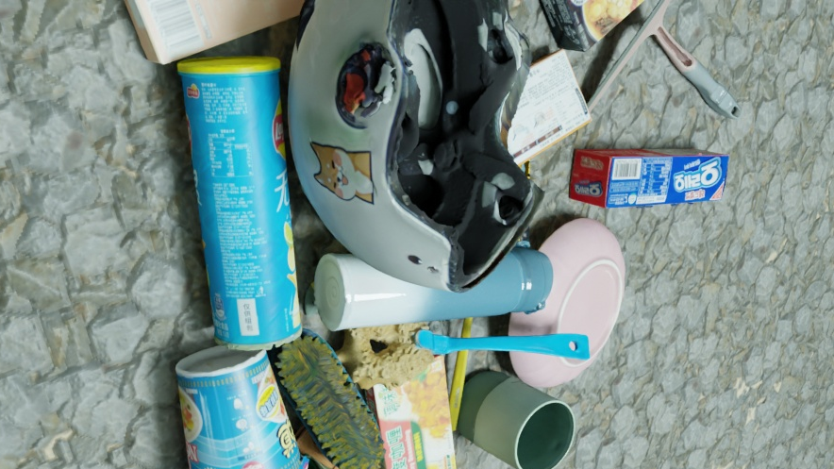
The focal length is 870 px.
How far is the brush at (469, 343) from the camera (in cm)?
80.5
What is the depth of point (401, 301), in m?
0.73
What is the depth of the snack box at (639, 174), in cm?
95.8
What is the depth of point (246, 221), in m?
0.62
